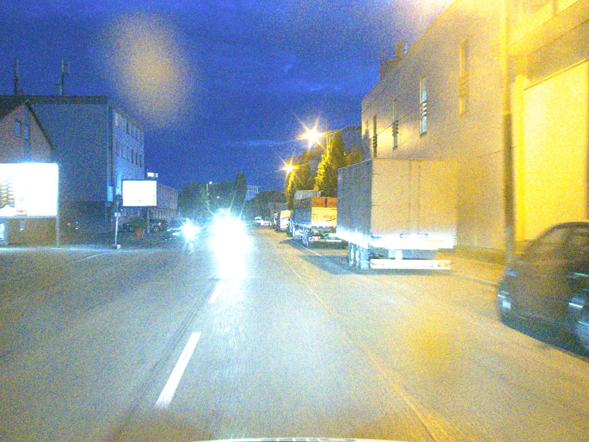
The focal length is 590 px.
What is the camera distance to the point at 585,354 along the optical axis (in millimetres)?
7135

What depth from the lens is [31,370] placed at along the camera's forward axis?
6.03 metres

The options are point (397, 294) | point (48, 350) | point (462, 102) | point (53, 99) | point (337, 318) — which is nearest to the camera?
point (48, 350)

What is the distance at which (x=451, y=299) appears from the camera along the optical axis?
11.7 meters

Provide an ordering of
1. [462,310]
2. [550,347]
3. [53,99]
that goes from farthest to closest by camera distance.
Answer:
[53,99] → [462,310] → [550,347]

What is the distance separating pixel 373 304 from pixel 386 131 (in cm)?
3426

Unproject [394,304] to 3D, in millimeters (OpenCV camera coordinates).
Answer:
(1821, 1461, 10927)

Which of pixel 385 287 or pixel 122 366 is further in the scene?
pixel 385 287

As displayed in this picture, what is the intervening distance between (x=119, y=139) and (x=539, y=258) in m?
61.2

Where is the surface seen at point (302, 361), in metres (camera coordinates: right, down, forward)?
(0.08, 1.45, 6.47)

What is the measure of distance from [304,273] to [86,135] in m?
47.8

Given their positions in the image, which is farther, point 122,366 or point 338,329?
point 338,329

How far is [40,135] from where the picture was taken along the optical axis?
170 feet

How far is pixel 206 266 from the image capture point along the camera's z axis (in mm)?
20341

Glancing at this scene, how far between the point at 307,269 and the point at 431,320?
9636mm

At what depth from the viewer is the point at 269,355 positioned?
672 cm

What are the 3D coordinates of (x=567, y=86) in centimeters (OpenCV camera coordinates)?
(858, -405, 1895)

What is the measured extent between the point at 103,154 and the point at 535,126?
47.2 metres

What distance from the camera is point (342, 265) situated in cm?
2073

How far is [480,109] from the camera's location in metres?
26.0

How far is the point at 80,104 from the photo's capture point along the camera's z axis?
194 ft

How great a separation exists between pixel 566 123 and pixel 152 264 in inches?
576
